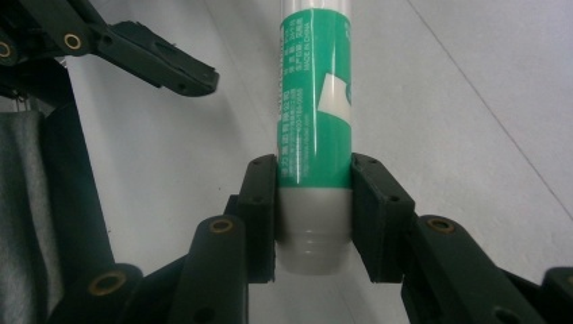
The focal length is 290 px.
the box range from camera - No box in this image.
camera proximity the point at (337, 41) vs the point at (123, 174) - The point at (337, 41).
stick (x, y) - (314, 101)
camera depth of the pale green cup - No pale green cup in this image.
